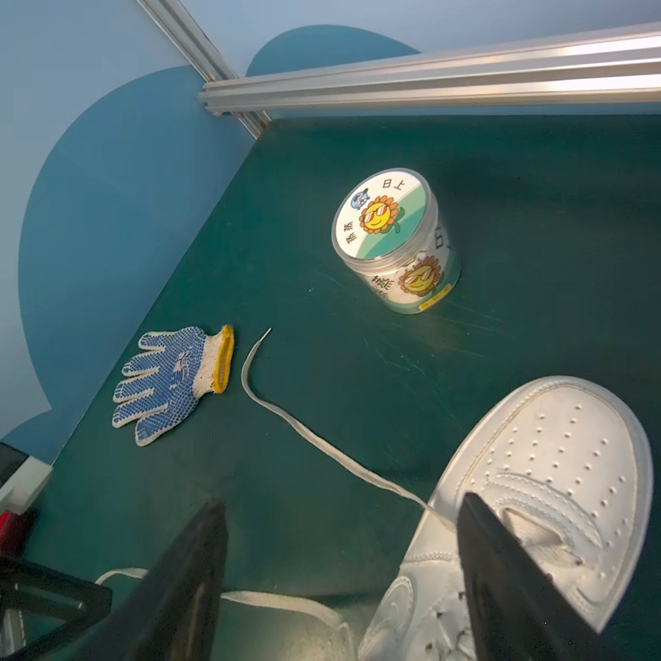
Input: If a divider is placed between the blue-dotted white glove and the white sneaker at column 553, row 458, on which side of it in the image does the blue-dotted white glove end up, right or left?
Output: Left.
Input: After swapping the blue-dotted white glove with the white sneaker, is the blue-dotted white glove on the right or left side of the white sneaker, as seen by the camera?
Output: Right.
